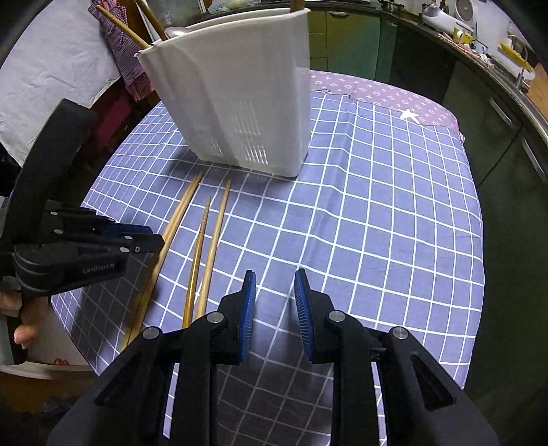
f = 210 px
Depth estimate for the point at (361, 112), please.
[1] 25.3cm [2] 44.7cm [3] 78.9cm
Answer:
[1]
Is the point at (394, 159) farther from the camera than the point at (257, 85)?
[1] Yes [2] No
Answer:
[1]
The point at (257, 85) is how far from the point at (382, 371)?
[1] 8.9cm [2] 17.3cm
Answer:
[2]
Please report the distance between the lens and the point at (300, 232).
[1] 18.9cm [2] 42.1cm [3] 12.6cm [4] 28.2cm
Answer:
[1]
How far does the point at (300, 232) sit from the point at (353, 335)?
[1] 7.2cm [2] 12.6cm
Answer:
[2]
Along the viewing direction, how far away is the point at (353, 335)?
[1] 13.0cm [2] 6.9cm
Answer:
[2]
